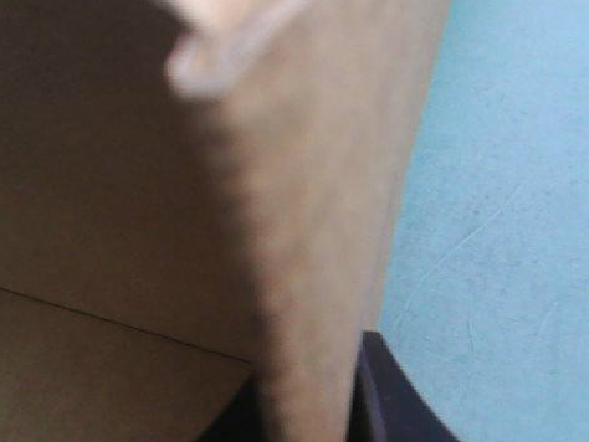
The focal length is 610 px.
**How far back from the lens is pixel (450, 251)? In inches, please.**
Pixel (450, 251) has a depth from the camera of 9.9 inches.

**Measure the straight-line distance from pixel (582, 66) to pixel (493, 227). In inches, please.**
The real-world distance between pixel (582, 66) and pixel (493, 227) is approximately 4.4 inches.

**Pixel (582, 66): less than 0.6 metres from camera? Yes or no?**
yes

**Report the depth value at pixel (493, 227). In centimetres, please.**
Pixel (493, 227) is at a depth of 25.6 centimetres.

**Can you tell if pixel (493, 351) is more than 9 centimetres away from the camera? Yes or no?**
yes

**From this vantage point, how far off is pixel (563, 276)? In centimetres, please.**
From where the picture was taken, pixel (563, 276) is about 24.2 centimetres away.

